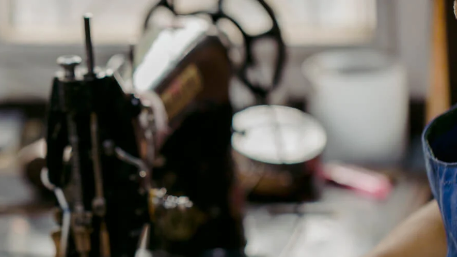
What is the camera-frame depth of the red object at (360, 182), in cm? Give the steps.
Edges: (320, 167), (391, 189)
Physical size across the line of sight ~ 10.5 cm
Size in the image = sqrt((391 - 320)**2 + (189 - 167)**2) = 74 px
Focal length ~ 1570 px
Depth = focal length * physical size / size in the image = 1570 * 10.5 / 74 = 222.8 cm
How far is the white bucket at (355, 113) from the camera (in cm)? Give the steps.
Edges: (355, 48), (355, 162)
Physical size across the line of sight ~ 17.1 cm
Size in the image = 162 - 48 = 114 px
Depth = focal length * physical size / size in the image = 1570 * 17.1 / 114 = 235.5 cm
